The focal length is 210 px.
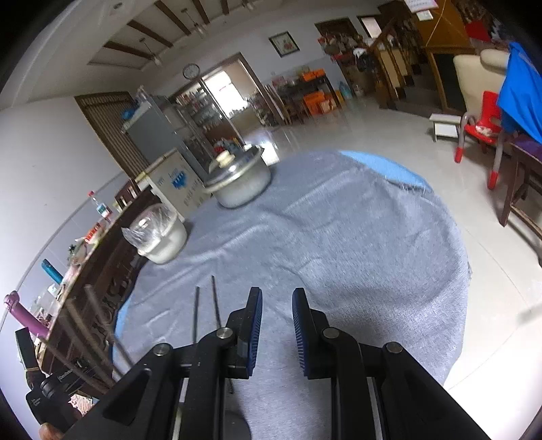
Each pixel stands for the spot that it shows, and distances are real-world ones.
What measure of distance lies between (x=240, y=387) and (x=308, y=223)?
0.959 ft

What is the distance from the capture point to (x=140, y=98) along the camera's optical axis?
6.568ft

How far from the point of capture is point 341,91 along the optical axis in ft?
11.64

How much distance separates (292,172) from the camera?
0.58m

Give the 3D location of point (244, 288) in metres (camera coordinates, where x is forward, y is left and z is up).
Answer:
(0.344, 0.051, -0.084)

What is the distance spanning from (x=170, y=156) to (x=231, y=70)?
3.08 meters

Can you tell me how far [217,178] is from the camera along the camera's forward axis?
53.0 centimetres

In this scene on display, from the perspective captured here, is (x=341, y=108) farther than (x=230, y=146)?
No

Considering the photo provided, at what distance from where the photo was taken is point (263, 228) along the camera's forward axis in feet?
1.45

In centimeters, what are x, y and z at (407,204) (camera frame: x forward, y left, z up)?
(27.9, -21.0, 5.5)

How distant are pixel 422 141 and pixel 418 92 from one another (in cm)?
109.8

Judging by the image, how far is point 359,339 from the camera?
19.6cm

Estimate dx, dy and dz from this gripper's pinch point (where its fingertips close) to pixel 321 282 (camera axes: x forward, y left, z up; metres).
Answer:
(0.148, -0.063, -0.023)

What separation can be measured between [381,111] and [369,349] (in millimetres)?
3273

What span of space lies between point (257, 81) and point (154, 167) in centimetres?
335.5

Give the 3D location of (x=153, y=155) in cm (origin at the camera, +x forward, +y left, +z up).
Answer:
(253.0, 179.4, 122.8)

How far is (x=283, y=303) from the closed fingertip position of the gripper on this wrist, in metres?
0.16

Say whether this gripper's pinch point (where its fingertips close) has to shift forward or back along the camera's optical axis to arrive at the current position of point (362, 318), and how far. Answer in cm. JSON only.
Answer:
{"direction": "forward", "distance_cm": 8.2}

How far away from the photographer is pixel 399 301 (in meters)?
0.20

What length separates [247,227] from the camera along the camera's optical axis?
0.48 metres

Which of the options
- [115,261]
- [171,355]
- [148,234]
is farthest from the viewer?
[115,261]

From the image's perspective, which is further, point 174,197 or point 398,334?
point 174,197

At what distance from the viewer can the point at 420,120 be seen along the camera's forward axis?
1.63 metres

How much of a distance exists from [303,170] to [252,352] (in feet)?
1.77

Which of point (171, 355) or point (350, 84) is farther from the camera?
point (350, 84)

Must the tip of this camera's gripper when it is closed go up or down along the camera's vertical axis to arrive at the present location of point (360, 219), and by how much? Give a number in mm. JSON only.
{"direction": "up", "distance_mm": 67}

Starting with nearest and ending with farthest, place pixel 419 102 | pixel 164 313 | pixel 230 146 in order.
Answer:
pixel 164 313 < pixel 419 102 < pixel 230 146
